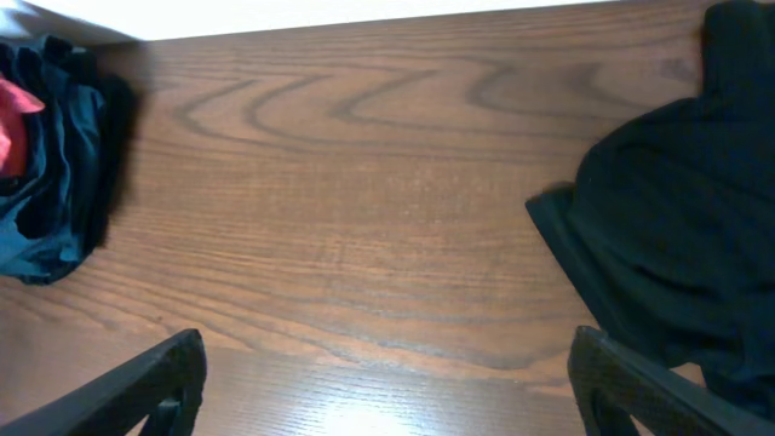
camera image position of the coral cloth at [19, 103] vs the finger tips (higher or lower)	Higher.
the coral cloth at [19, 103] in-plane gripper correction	Left: 33.6 cm; up: 1.7 cm.
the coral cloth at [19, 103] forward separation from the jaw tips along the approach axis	29.4 cm.
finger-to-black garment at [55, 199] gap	43.4 cm.
